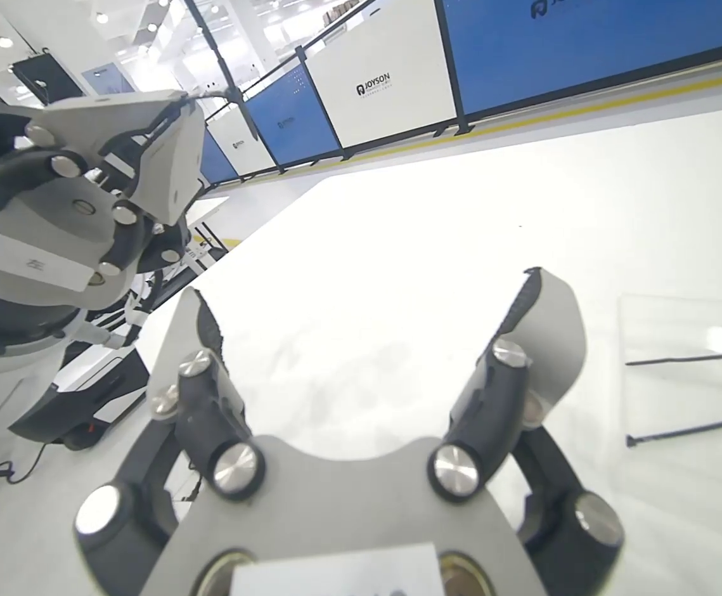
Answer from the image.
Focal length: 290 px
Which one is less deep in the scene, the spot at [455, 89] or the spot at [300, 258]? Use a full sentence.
Weighing the spot at [455, 89] against the spot at [300, 258] for camera distance, the nearer is the spot at [300, 258].
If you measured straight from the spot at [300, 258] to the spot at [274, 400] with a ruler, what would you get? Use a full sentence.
Taking depth into account, the spot at [300, 258] and the spot at [274, 400] are 23 cm apart.
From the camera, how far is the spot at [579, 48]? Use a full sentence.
Relative to the camera, the spot at [579, 48] sits at a depth of 126 cm.
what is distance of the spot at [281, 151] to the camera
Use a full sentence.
From where the picture was taken, the spot at [281, 151] is about 315 cm away.
